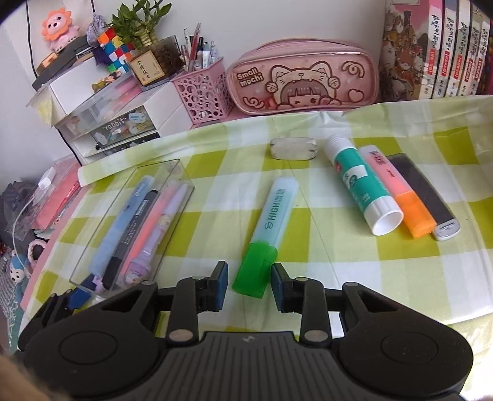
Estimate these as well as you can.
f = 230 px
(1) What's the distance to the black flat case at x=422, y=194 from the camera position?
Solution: I'd say 6.5 in.
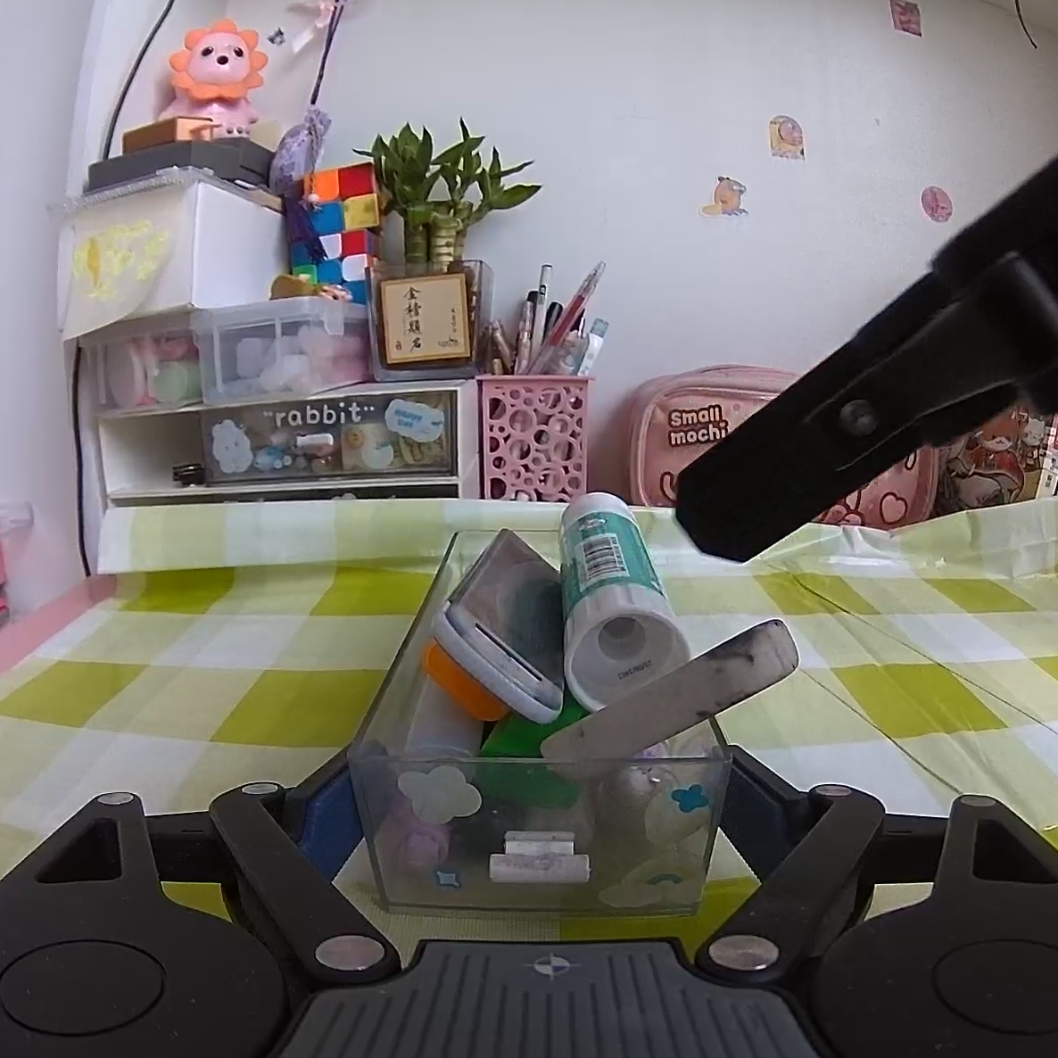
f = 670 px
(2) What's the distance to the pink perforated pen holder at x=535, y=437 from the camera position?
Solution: I'd say 16.8 in.
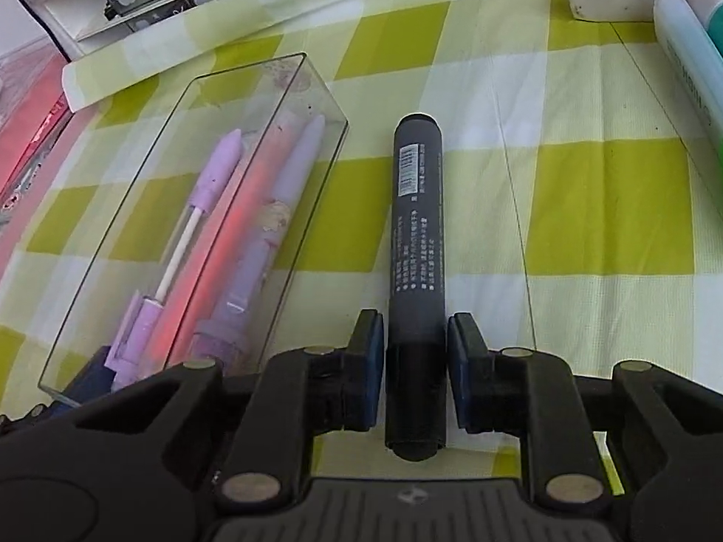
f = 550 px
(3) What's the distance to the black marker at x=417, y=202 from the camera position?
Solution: I'd say 7.3 in.
